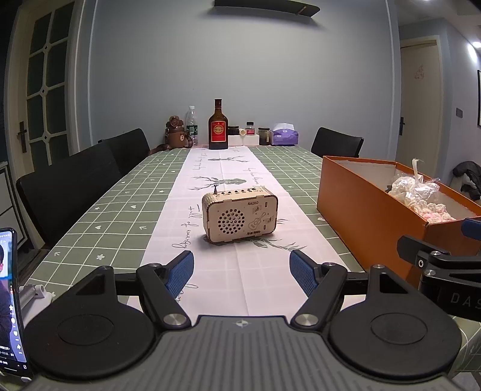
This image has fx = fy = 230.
The camera's distance to the red-label bottle at x=218, y=129 comes out to 105.4 centimeters.
From the image, the width of the wooden radio at x=239, y=218 is estimated at 7.9 centimeters.
Measured end to end, the wooden radio at x=239, y=218 is approximately 12.0 centimeters.
As the crow flies, the red-label bottle at x=218, y=129 to the wooden radio at x=239, y=218 is 81.0 centimeters.
Of the wooden radio at x=239, y=218 and the purple tissue pack at x=284, y=137, the one sitting further away is the purple tissue pack.
The distance from the camera to the bagged knitwear at x=416, y=191 is 32.1 centimeters.
